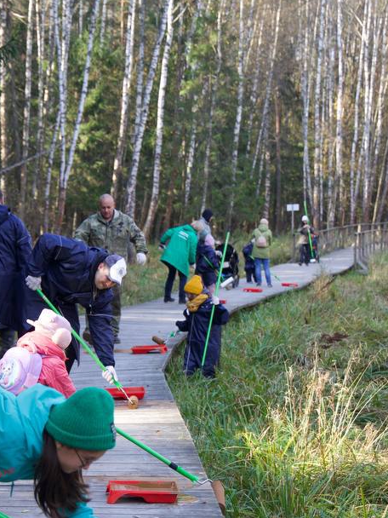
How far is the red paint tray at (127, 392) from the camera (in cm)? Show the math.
Opposite edges: (106, 391), (145, 390)
True size ≈ 38.8 cm
Size in pixels = sqrt((145 - 106)^2 + (391 - 390)^2) = 39 px
Focal length ≈ 890 px
Distance = focal length * true size / size in pixels = 890 * 38.8 / 39 = 885.4 cm
